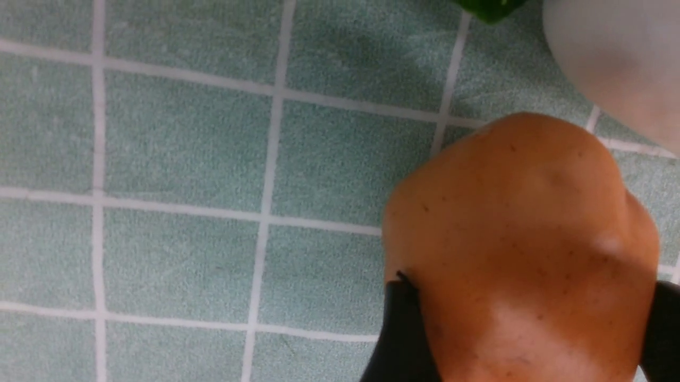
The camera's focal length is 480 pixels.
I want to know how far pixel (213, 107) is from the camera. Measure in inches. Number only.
5.3
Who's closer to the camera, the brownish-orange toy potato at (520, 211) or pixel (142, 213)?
brownish-orange toy potato at (520, 211)
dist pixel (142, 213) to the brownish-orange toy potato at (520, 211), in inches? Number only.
4.2
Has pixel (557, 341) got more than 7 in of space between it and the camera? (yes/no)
no
